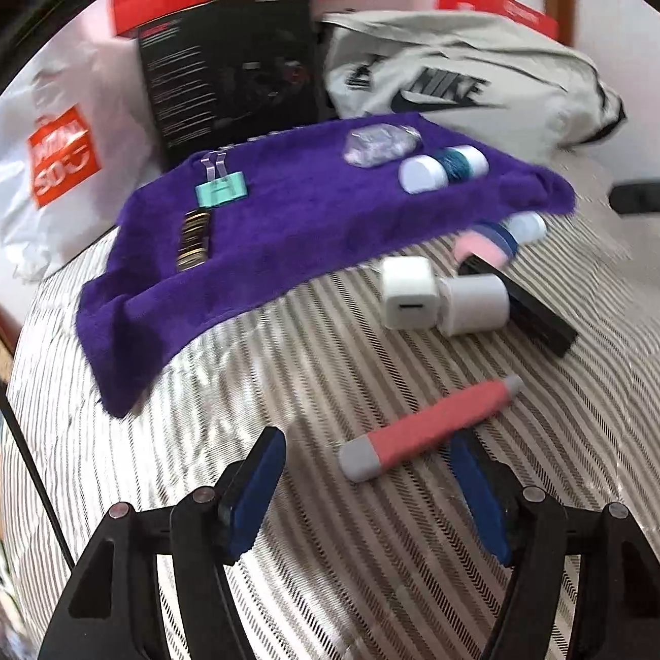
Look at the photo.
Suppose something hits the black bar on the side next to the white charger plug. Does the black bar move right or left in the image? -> Right.
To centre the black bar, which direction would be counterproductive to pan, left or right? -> Left.
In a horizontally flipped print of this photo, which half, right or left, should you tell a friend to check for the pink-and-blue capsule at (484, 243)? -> Left.
